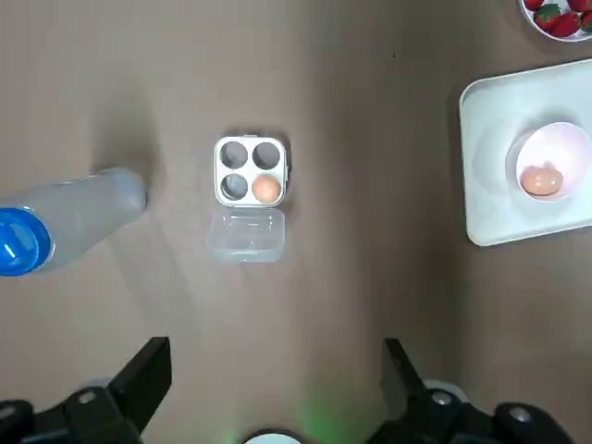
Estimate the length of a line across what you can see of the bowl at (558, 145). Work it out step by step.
Real size ~ 11.8 cm
Opposite edges: (538, 129), (564, 197)
Size in pixels = sqrt((564 - 538)**2 + (197 - 129)**2) = 73 px
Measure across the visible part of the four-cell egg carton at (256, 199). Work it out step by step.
Real size ~ 9.8 cm
Opposite edges: (216, 197), (282, 201)
Size in pixels = sqrt((282 - 216)**2 + (201 - 197)**2) = 66 px
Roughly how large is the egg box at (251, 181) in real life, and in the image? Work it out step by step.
Real size ~ 10.5 cm
Opposite edges: (251, 135), (251, 207)
Size in pixels = 207 - 135 = 72 px
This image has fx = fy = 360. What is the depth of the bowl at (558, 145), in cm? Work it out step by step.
Distance = focal length * real size / size in pixels = 360 * 11.8 / 73 = 58.2 cm
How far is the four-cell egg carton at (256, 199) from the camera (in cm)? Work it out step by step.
Distance = focal length * real size / size in pixels = 360 * 9.8 / 66 = 53.5 cm
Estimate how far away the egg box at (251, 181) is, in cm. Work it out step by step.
Distance = focal length * real size / size in pixels = 360 * 10.5 / 72 = 52.5 cm
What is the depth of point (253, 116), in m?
0.536
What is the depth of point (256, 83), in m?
0.525
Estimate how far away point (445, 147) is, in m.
0.564
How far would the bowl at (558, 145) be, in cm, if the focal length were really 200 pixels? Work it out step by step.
Distance = focal length * real size / size in pixels = 200 * 11.8 / 73 = 32.3 cm
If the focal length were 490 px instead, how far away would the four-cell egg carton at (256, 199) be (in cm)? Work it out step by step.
Distance = focal length * real size / size in pixels = 490 * 9.8 / 66 = 72.8 cm
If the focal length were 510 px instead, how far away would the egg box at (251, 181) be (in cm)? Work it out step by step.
Distance = focal length * real size / size in pixels = 510 * 10.5 / 72 = 74.4 cm
